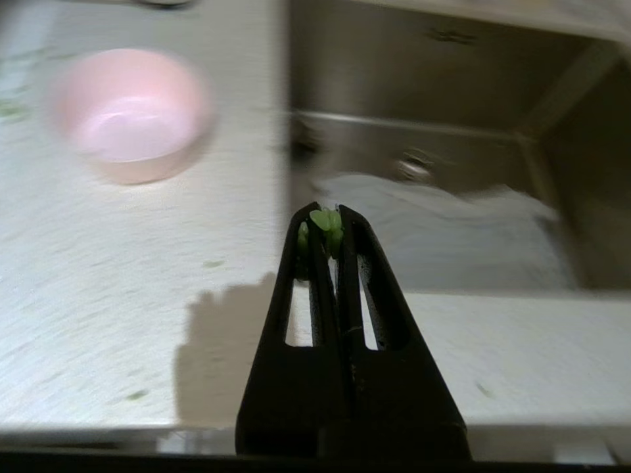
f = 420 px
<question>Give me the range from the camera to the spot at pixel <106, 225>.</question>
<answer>13.4 in from the camera.</answer>
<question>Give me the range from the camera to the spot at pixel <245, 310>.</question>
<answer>13.1 in from the camera.</answer>
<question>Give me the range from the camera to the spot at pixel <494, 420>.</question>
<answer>12.3 in from the camera.</answer>
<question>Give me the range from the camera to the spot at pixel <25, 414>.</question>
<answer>10.1 in from the camera.</answer>
